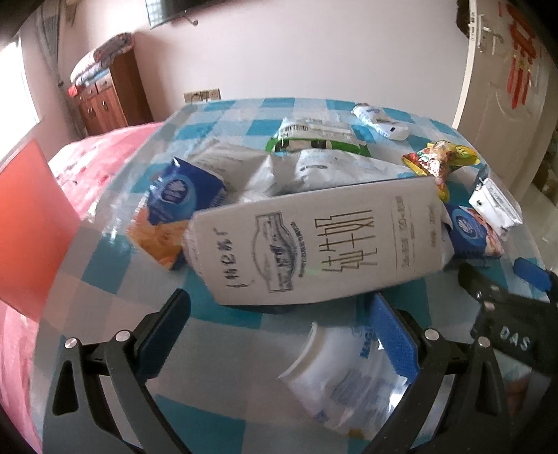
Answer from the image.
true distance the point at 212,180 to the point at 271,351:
115 millimeters
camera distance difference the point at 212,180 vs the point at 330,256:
48 millimeters
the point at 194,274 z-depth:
134 millimeters
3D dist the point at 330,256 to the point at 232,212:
49 millimeters
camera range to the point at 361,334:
96 millimeters
